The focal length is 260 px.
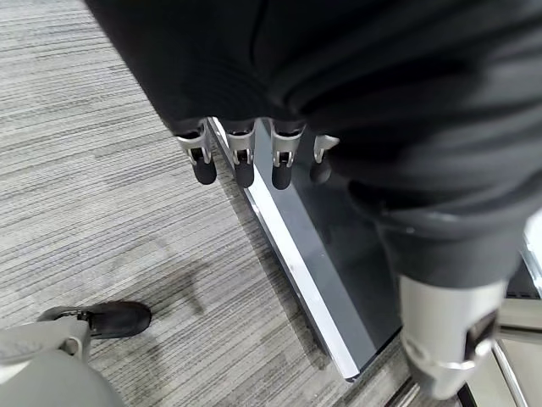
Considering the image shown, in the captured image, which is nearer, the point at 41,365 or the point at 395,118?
the point at 395,118

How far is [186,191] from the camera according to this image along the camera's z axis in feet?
2.01

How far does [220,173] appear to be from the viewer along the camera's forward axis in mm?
654

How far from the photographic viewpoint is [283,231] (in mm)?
528

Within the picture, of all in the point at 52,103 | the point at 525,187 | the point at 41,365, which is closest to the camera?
the point at 525,187

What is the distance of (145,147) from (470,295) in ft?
2.17

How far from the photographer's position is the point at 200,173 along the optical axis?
0.17 meters

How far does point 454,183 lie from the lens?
0.04 m

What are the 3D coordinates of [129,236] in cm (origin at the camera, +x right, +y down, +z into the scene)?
(-30.5, 3.8, 55.0)

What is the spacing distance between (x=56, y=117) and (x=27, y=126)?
52 millimetres

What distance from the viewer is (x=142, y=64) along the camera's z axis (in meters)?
0.06

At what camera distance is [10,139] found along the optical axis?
497 mm

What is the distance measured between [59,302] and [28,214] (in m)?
0.17

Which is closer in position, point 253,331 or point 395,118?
point 395,118

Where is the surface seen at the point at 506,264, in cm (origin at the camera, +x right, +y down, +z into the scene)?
(3.8, 0.7, 4.3)

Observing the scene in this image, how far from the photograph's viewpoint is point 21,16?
1.761 feet

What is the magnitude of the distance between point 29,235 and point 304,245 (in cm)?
51.6
